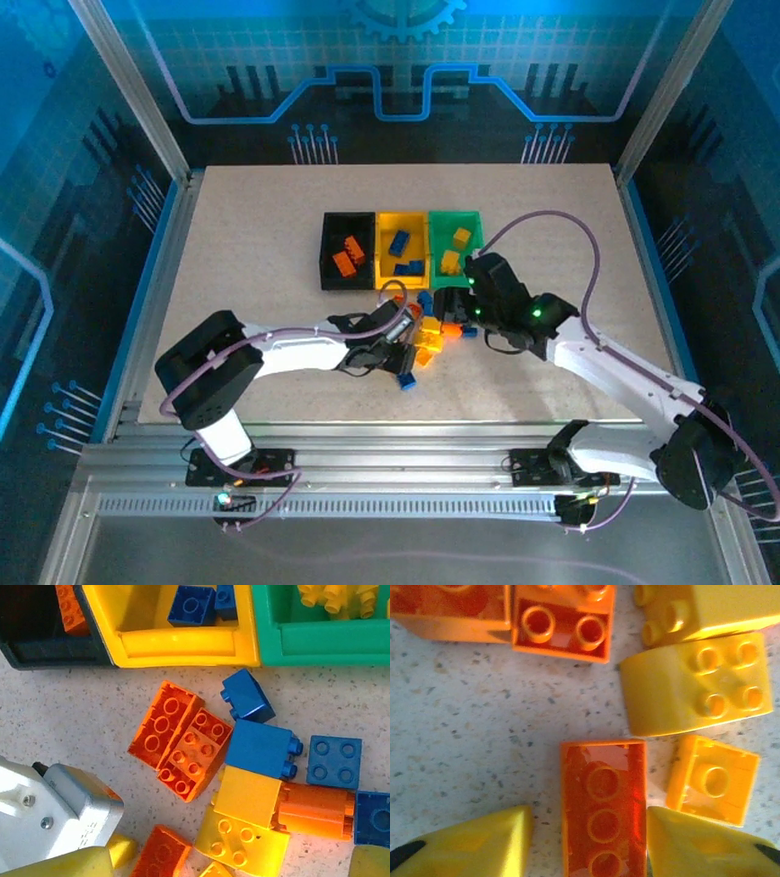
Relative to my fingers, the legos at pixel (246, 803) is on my right.
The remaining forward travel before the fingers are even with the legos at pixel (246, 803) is 11.3 centimeters.
